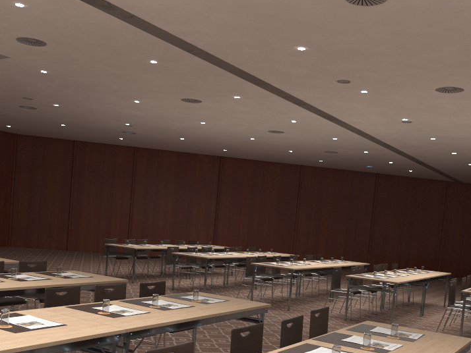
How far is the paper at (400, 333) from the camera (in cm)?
506.2
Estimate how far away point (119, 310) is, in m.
5.008
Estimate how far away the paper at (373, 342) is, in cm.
452.1
